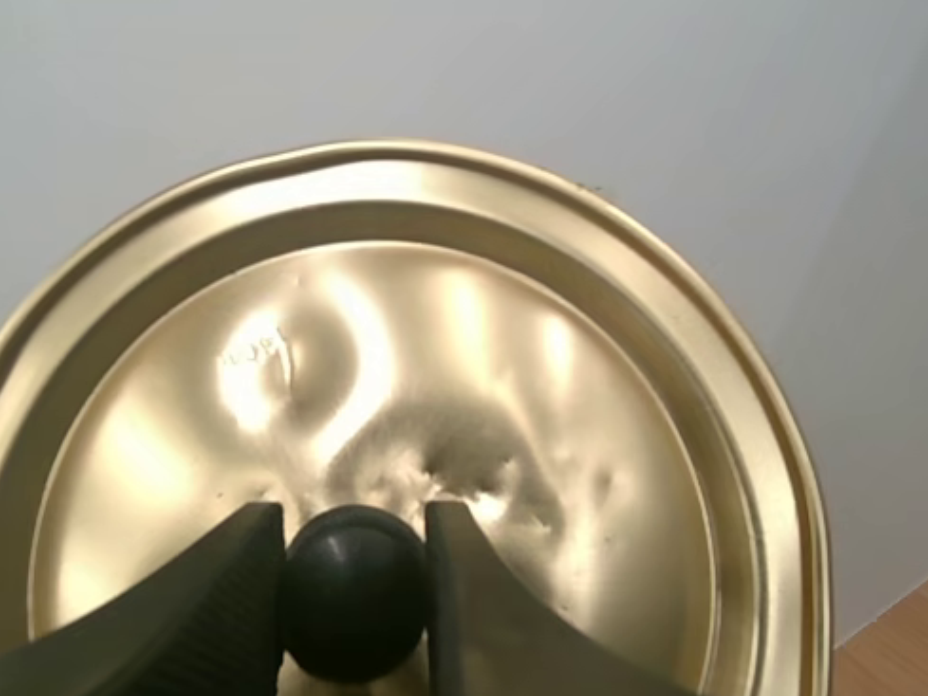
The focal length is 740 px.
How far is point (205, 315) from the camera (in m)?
0.149
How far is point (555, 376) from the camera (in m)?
0.144
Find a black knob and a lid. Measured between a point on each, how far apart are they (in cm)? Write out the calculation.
Black knob: at (352, 594), depth ≈ 11.8 cm
Lid: at (393, 325), depth ≈ 14.7 cm
Difference in the image plane ≈ 4.4 cm
Depth difference = 14.7 - 11.8 = 2.9 cm
Distance = sqrt(difference in the image plane^2 + depth difference^2) = sqrt(4.4^2 + 2.9^2) = 5.3 cm
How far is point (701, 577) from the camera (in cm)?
13.9
